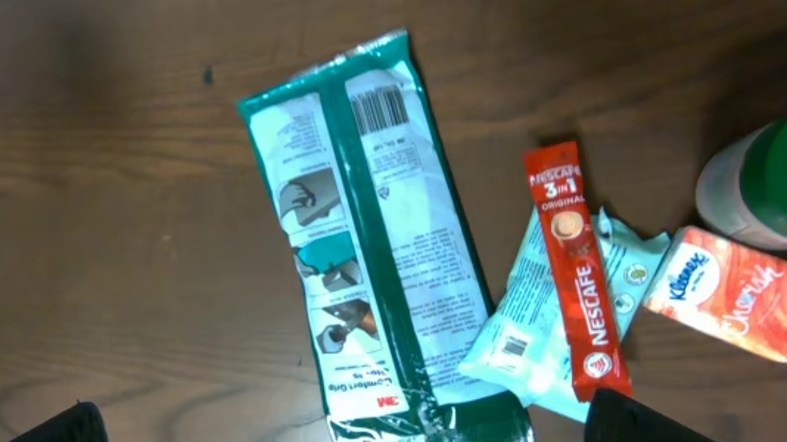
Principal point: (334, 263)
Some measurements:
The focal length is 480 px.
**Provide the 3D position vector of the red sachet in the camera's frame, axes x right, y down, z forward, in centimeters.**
(13.4, -4.8, 28.9)

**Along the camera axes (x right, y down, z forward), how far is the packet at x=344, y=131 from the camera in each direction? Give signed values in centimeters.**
(0.7, -9.4, 34.3)

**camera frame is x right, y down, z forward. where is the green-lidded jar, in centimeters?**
(20.0, -3.5, 22.6)

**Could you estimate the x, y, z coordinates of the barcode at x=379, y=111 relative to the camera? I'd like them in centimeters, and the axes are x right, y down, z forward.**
(3.2, -10.8, 33.9)

